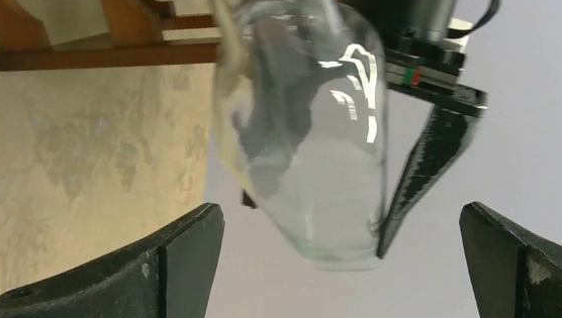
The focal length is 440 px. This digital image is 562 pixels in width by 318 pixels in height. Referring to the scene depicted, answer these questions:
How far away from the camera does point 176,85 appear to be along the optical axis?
665 millimetres

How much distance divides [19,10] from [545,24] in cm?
64.6

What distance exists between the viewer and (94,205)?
20.41 inches

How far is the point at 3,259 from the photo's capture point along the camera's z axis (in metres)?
0.420

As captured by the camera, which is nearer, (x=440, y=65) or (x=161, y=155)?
(x=440, y=65)

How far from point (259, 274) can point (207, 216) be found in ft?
1.915

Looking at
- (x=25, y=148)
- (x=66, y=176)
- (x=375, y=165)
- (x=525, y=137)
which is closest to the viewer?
(x=375, y=165)

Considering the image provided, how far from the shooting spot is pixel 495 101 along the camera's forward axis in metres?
0.614

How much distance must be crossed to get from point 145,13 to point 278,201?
261mm

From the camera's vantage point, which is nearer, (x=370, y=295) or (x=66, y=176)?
(x=66, y=176)

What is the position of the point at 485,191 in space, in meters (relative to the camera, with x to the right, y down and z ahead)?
(0.299, 0.047, 0.607)

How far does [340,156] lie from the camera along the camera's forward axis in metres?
0.139

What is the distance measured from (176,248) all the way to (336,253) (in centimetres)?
10.0

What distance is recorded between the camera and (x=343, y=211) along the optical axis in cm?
16.3

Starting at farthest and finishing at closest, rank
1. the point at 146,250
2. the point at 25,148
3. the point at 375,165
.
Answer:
1. the point at 25,148
2. the point at 375,165
3. the point at 146,250

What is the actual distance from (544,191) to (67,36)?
0.621 m

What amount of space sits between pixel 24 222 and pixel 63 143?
86mm

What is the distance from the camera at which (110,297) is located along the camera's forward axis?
8.3 centimetres

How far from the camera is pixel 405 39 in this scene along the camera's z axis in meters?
0.189

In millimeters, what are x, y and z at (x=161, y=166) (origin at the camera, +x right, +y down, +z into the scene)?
(-161, 10, 632)

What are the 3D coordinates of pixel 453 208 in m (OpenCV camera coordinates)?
(0.254, 0.073, 0.618)

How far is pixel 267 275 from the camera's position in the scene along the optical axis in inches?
27.27
